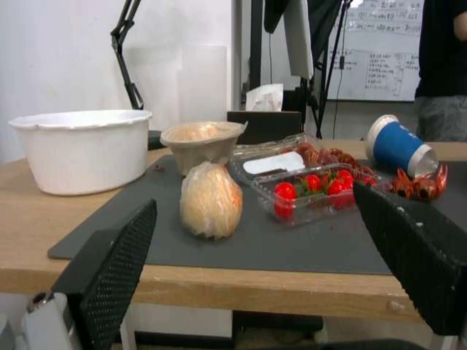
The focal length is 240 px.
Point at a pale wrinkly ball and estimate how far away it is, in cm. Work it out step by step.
Position in the image: (211, 201)
Endpoints: (181, 196), (242, 203)
Size in pixels = √((242 − 181)² + (203 − 196)²) = 61 px
True size ≈ 7.3 cm
Distance from the camera = focal length × true size ÷ size in pixels = 240 × 7.3 ÷ 61 = 28.7 cm
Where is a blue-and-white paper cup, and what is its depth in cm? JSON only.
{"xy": [393, 146], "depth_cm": 48.8}
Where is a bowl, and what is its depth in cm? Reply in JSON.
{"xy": [86, 152], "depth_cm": 36.9}
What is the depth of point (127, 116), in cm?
54.5
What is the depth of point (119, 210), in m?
0.347
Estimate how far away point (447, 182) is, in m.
0.442
